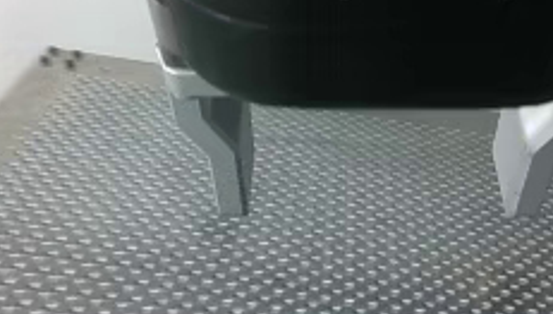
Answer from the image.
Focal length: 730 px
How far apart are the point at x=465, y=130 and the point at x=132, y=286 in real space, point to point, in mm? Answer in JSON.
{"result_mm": 470}
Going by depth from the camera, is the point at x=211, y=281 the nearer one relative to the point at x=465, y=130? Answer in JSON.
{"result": true}
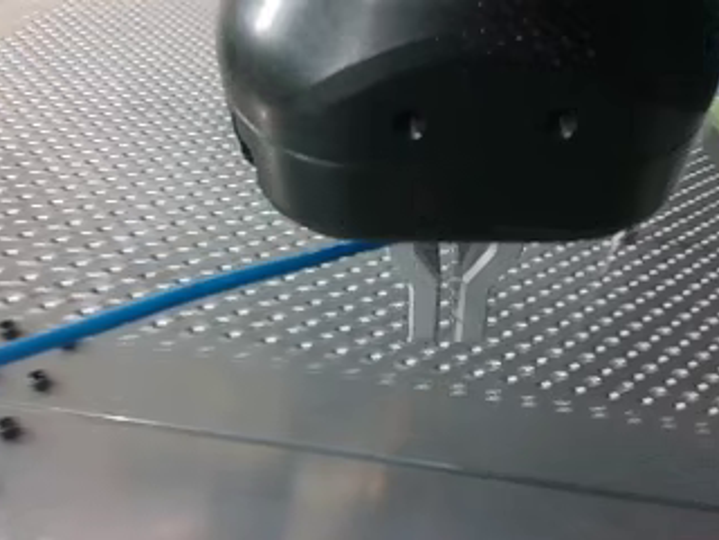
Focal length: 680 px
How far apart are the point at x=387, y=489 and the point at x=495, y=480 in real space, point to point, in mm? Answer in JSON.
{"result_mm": 54}
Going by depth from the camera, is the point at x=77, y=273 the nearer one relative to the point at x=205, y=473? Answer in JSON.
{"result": false}
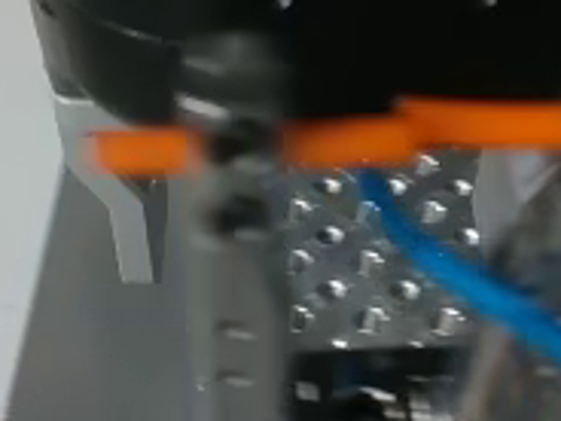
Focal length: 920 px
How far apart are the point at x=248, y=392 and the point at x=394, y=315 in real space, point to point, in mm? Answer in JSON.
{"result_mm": 177}
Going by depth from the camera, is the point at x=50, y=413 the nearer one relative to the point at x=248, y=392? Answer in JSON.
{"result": false}
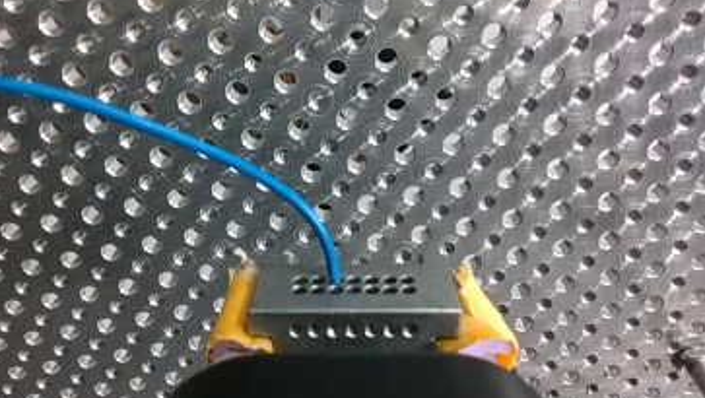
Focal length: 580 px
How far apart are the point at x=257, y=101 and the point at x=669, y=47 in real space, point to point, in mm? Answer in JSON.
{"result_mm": 157}
